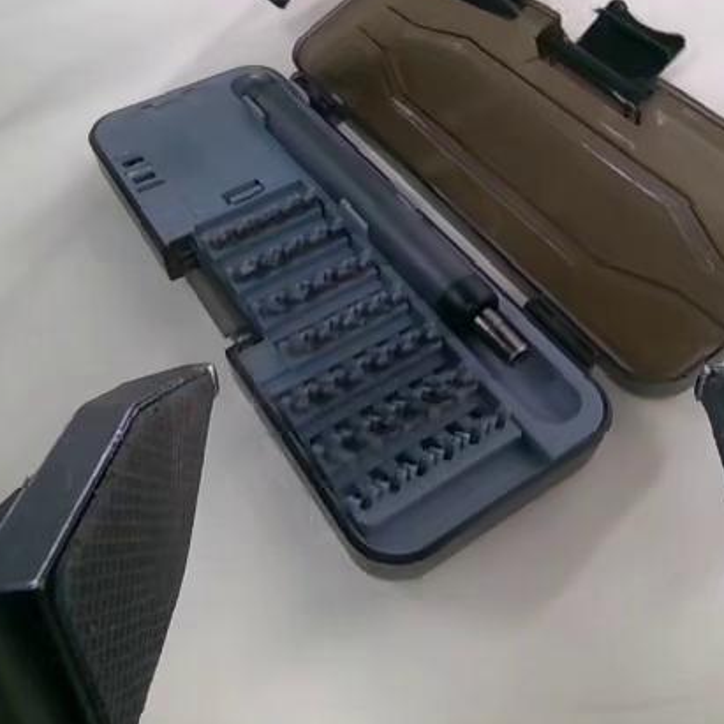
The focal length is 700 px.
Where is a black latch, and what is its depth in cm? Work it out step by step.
Location: (622, 55)
Endpoints: (588, 78), (629, 12)
Span in the image = sqrt((629 - 588)^2 + (78 - 12)^2) = 78 px
Real span: about 2.7 cm
Depth = focal length * real span / span in the image = 700 * 2.7 / 78 = 24.2 cm
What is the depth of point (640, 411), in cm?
19.1
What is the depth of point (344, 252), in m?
0.220
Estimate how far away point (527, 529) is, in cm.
17.9
